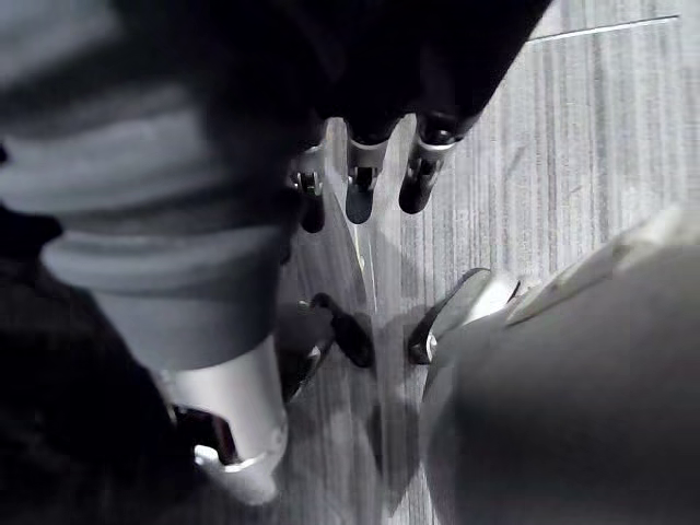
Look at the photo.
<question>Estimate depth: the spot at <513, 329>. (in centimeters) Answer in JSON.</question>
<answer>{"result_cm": 11.3}</answer>
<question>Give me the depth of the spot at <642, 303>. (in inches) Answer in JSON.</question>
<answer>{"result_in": 3.4}</answer>
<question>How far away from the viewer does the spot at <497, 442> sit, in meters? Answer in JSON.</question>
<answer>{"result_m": 0.097}</answer>
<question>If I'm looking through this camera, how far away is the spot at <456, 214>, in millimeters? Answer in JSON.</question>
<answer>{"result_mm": 562}</answer>
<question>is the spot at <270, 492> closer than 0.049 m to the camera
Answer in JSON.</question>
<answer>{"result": false}</answer>
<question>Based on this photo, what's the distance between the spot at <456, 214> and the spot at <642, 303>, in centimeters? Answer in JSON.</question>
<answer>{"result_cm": 50.2}</answer>
